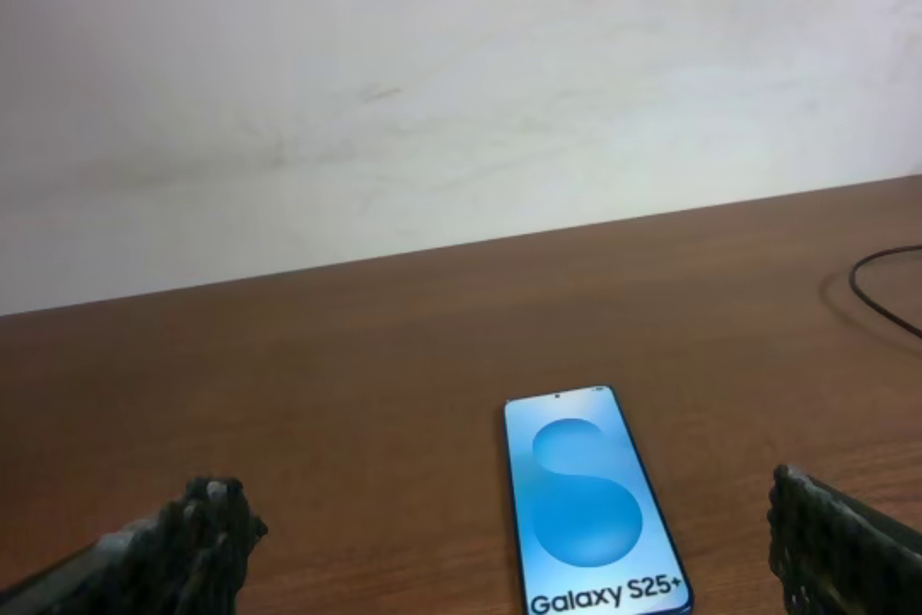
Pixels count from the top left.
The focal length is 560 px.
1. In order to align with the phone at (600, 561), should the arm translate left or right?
The answer is right.
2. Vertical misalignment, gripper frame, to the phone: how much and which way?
Approximately 6 inches down.
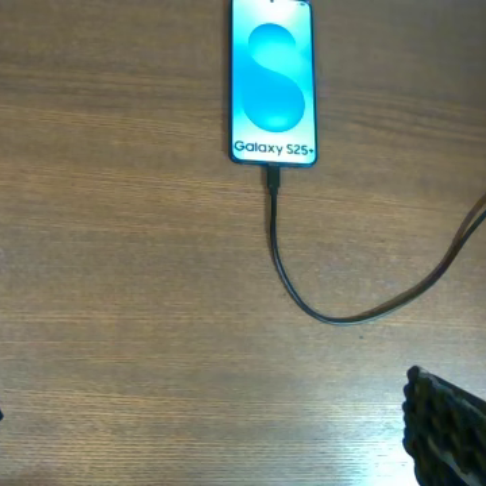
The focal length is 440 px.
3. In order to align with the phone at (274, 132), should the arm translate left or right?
The answer is right.
